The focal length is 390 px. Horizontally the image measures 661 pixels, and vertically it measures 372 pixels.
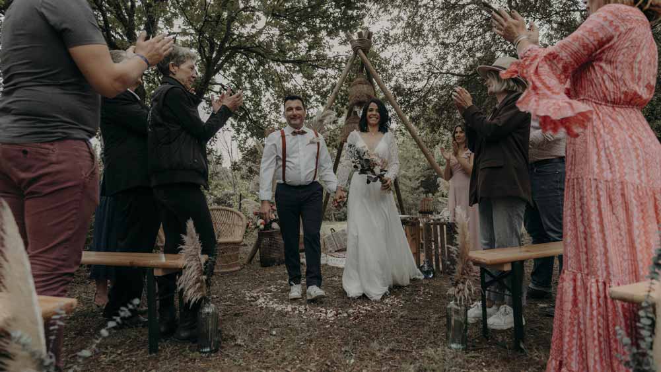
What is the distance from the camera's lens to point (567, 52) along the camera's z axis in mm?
1810

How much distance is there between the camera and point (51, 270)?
58.8 inches

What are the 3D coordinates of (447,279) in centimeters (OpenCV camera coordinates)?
(151, 121, 501)

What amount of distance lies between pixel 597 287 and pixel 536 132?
204 centimetres

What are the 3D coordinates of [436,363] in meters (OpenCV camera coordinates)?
(0.69, 1.16, 2.52)

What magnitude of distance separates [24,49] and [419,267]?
510cm

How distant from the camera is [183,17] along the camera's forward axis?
708 cm

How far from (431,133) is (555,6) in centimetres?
357

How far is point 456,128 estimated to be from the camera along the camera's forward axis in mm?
5336

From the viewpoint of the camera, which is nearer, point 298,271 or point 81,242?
point 81,242

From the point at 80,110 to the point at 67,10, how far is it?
39 centimetres

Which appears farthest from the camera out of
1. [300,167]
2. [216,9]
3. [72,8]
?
[216,9]

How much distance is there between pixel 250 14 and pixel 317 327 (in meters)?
5.85

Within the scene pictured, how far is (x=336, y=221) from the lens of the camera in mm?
17078

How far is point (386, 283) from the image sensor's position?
4.37 meters

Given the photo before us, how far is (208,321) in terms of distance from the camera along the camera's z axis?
2744mm

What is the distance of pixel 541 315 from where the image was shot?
3.45 meters

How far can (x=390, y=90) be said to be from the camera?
30.5 feet

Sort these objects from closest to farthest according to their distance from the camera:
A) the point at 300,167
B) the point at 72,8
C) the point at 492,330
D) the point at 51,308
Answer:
the point at 51,308, the point at 72,8, the point at 492,330, the point at 300,167

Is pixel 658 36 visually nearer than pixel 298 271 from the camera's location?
No

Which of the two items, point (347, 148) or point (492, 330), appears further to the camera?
point (347, 148)

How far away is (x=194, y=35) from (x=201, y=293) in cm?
606

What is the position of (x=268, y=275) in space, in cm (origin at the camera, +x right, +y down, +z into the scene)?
(-90, 129, 558)
